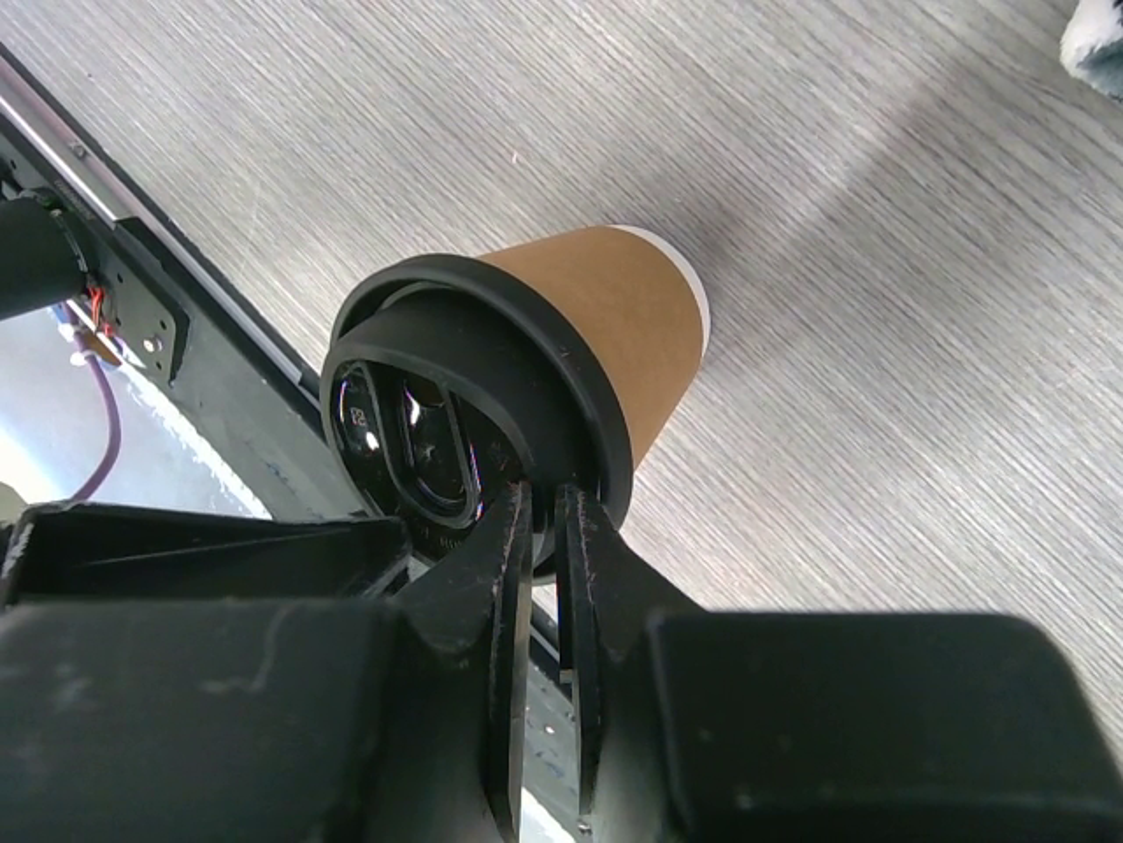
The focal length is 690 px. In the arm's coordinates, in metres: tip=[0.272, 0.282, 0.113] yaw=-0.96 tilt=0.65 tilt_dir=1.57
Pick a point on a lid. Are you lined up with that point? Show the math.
Lid: at (460, 413)
Where the gripper would land if lowered vertically: (661, 400)
Error right in the picture ≈ -0.021 m
Error up in the picture ≈ 0.017 m
Picture right, in the arm's axes = (cos(yaw), sin(yaw)) = (cos(-0.96), sin(-0.96)) = (0.574, -0.819)
Picture up, in the arm's axes = (-sin(yaw), cos(yaw)) = (0.819, 0.574)
Move = error right · picture right + error up · picture up = -0.021 · (0.574, -0.819) + 0.017 · (0.819, 0.574) = (0.002, 0.027) m
Target = tip + move = (0.272, 0.282) + (0.002, 0.027) = (0.274, 0.309) m
Length of the move = √(0.002² + 0.027²) = 0.027 m
Lined up (within 0.02 m)? 0.027 ≥ 0.02, so no
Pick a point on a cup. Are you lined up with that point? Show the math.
Cup: at (615, 324)
Where the gripper would land if lowered vertically: (661, 400)
Error right in the picture ≈ -0.001 m
Error up in the picture ≈ 0.031 m
Picture right, in the arm's axes = (cos(yaw), sin(yaw)) = (cos(-0.96), sin(-0.96)) = (0.574, -0.819)
Picture up, in the arm's axes = (-sin(yaw), cos(yaw)) = (0.819, 0.574)
Move = error right · picture right + error up · picture up = -0.001 · (0.574, -0.819) + 0.031 · (0.819, 0.574) = (0.025, 0.019) m
Target = tip + move = (0.272, 0.282) + (0.025, 0.019) = (0.297, 0.301) m
Length of the move = √(0.025² + 0.019²) = 0.031 m
Lined up (within 0.02 m)? 0.031 ≥ 0.02, so no
